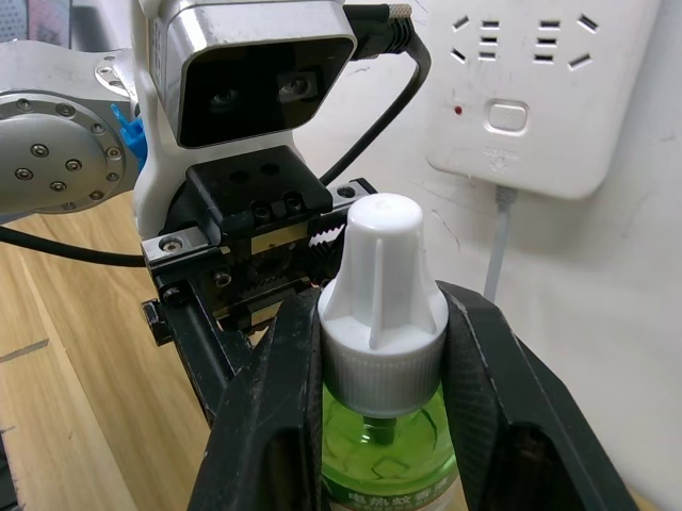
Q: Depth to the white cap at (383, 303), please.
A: 7.3 centimetres
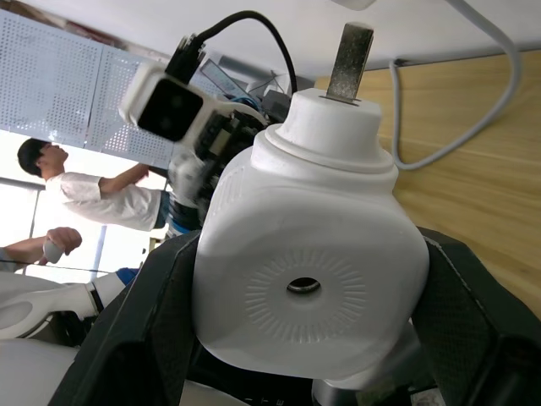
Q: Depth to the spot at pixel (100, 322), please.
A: 6.2 centimetres
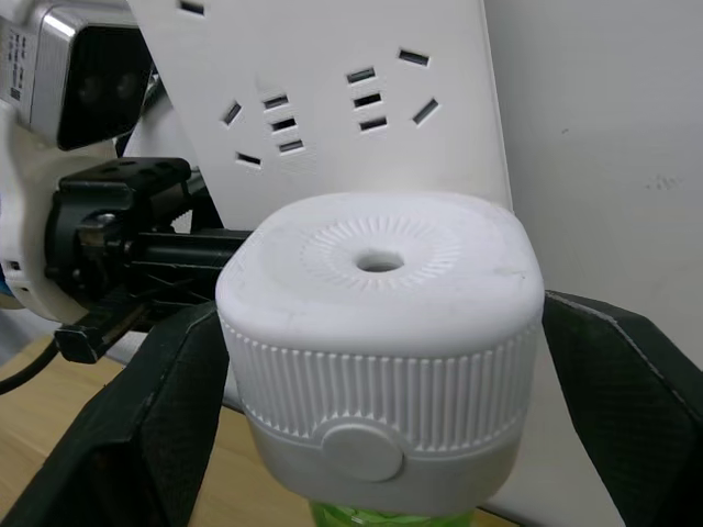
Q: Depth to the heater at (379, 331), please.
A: 6.5 centimetres
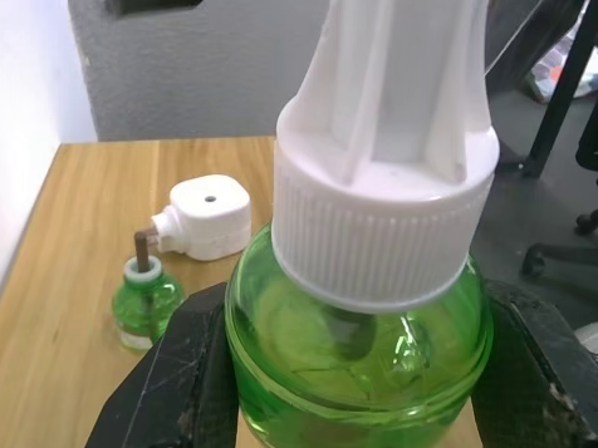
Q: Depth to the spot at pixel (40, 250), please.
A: 36.8 centimetres
